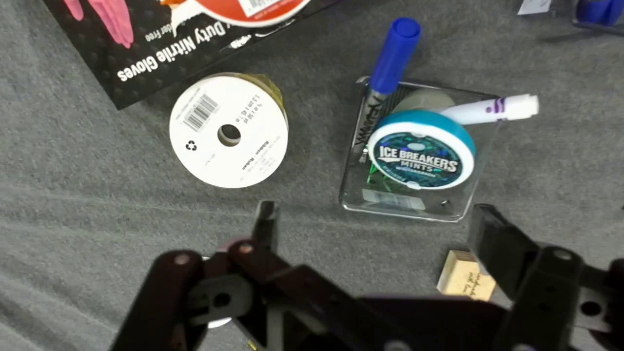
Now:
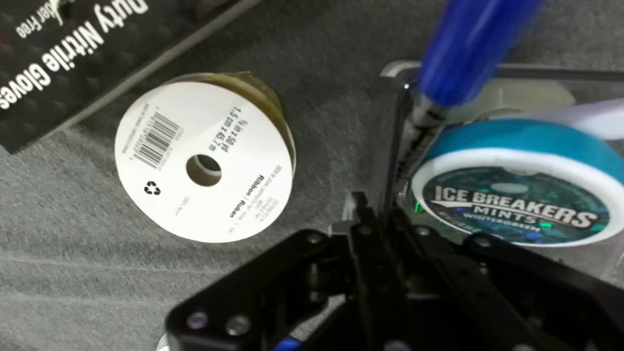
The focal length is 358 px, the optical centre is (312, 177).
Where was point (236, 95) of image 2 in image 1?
[257, 87]
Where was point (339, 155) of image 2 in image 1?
[316, 133]
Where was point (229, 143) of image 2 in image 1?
[249, 118]
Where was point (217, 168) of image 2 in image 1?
[238, 134]
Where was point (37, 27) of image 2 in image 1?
[159, 36]
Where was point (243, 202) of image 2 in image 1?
[252, 158]
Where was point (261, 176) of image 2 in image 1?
[267, 142]
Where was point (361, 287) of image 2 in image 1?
on the gripper
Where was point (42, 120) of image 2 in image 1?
[146, 90]
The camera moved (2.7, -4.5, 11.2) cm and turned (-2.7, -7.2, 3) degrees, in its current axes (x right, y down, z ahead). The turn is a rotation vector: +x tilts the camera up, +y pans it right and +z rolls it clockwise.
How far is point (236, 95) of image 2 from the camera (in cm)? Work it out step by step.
Same point in image 1: (257, 87)
Lens distortion: small
With the camera's turn undone = (257, 87) rotated by (2.7, 7.2, -3) degrees = (297, 72)
Disparity in x = 297 − 236 = 61 px
Pixels from centre = 297 − 312 = -15 px
Depth = (focal length × move right − pixels from centre × move ahead) ÷ disparity = (358 × 2.7 − (-15) × 11.2) ÷ 61 = (966.6 − (-168)) ÷ 61 = 1134.6 ÷ 61 = 18.6 cm
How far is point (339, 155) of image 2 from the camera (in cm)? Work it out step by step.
Same point in image 1: (316, 133)
Lens distortion: small
With the camera's turn undone = (316, 133) rotated by (2.7, 7.2, -3) degrees = (359, 114)
Disparity in y = 114 − 155 = -41 px
Pixels from centre = 114 − 177 = -63 px
Depth = (focal length × move down − pixels from centre × move ahead) ÷ disparity = (358 × (-4.5) − (-63) × 11.2) ÷ (-41) = (-1611 − (-705.6)) ÷ (-41) = -905.4 ÷ (-41) = 22.1 cm
